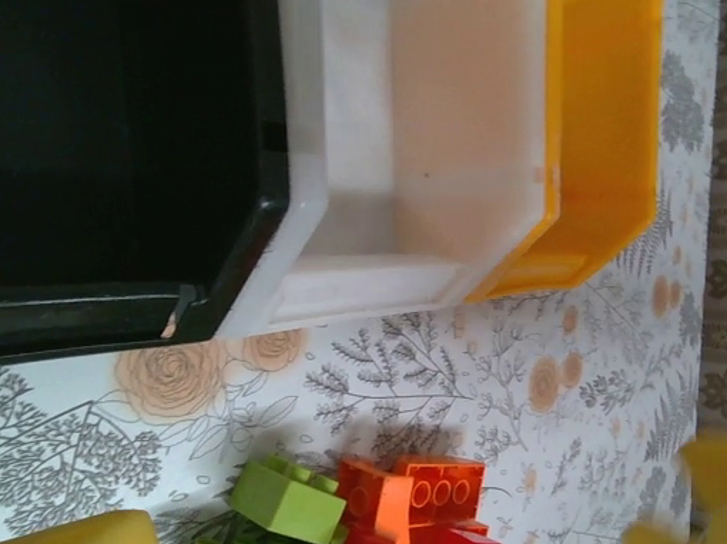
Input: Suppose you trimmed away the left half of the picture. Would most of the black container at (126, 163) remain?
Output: no
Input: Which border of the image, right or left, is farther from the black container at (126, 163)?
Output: right
